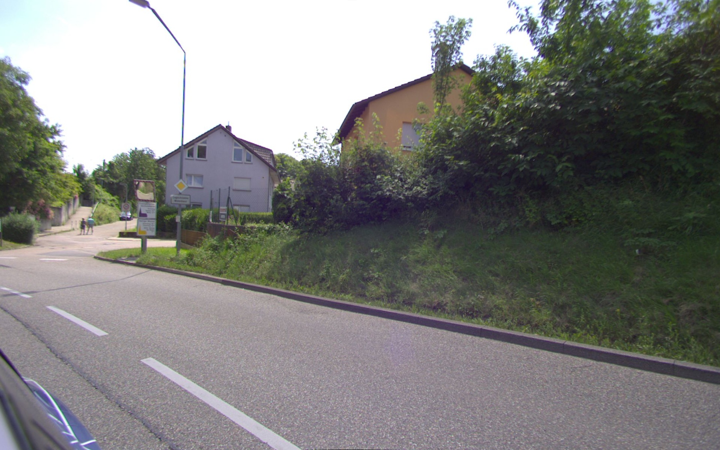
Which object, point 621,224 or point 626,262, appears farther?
point 621,224

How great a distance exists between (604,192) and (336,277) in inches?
219

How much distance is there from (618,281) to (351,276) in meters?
4.90

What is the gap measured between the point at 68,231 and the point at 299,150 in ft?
133

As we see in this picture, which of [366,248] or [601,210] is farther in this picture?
[366,248]

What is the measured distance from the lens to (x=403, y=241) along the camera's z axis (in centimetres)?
857

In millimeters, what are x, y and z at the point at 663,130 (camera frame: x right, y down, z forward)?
(5269, -1548, 6387)

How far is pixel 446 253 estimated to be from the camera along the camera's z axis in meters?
7.64

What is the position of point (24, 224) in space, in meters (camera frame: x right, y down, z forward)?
(-22.12, 0.05, 25.10)

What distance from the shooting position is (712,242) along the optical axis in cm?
530

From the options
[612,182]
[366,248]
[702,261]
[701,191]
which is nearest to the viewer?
[702,261]

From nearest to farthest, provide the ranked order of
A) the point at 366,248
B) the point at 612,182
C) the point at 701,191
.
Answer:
the point at 701,191
the point at 612,182
the point at 366,248

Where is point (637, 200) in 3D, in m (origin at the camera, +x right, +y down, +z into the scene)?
(4.70, -0.37, 6.20)

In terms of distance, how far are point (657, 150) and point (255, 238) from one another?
33.7 ft

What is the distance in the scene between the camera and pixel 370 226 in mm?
9759

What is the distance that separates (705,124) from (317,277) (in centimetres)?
841

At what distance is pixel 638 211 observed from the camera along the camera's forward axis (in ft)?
20.5

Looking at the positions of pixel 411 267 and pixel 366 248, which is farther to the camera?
pixel 366 248

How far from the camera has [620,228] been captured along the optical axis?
6208 mm

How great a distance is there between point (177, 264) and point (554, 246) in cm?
1059

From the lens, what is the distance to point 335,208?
1072 centimetres

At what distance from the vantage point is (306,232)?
11.1 metres

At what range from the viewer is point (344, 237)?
32.3ft
